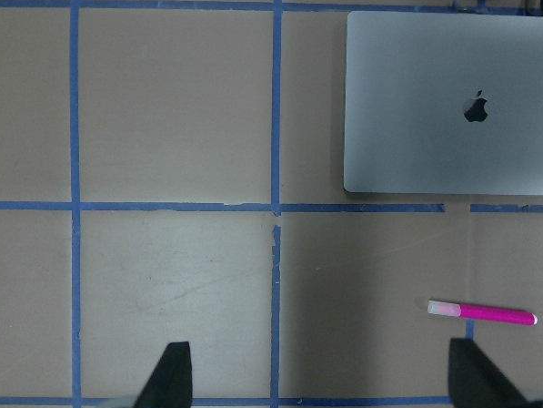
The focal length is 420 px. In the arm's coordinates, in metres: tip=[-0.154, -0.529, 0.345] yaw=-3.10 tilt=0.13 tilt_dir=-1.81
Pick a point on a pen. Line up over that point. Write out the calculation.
Pen: pixel (444, 309)
Going straight down, the gripper lands at: (287, 247)
Error right in the picture ≈ 0.188 m
Error up in the picture ≈ -0.079 m
Picture right, in the arm's axes = (cos(yaw), sin(yaw)) = (cos(-3.10), sin(-3.10)) = (-0.999, -0.042)
Picture up, in the arm's axes = (-sin(yaw), cos(yaw)) = (0.042, -0.999)
Move = error right × picture right + error up × picture up = 0.188 × (-0.999, -0.042) + (-0.079) × (0.042, -0.999) = (-0.191, 0.071) m
Target = tip + move = (-0.154, -0.529) + (-0.191, 0.071) = (-0.345, -0.458) m
Distance to move = √((-0.191)² + 0.071²) = 0.204 m
Lined up before moving (within 0.02 m)? 0.204 ≥ 0.02, so no
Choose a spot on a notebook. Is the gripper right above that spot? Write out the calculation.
Notebook: pixel (458, 99)
Going straight down, the gripper lands at: (287, 247)
Error right in the picture ≈ 0.207 m
Error up in the picture ≈ 0.173 m
Picture right, in the arm's axes = (cos(yaw), sin(yaw)) = (cos(-3.10), sin(-3.10)) = (-0.999, -0.042)
Picture up, in the arm's axes = (-sin(yaw), cos(yaw)) = (0.042, -0.999)
Move = error right × picture right + error up × picture up = 0.207 × (-0.999, -0.042) + 0.173 × (0.042, -0.999) = (-0.200, -0.182) m
Target = tip + move = (-0.154, -0.529) + (-0.200, -0.182) = (-0.354, -0.711) m
Distance to move = √((-0.200)² + (-0.182)²) = 0.270 m
Lined up (within 0.02 m)? 0.270 ≥ 0.02, so no
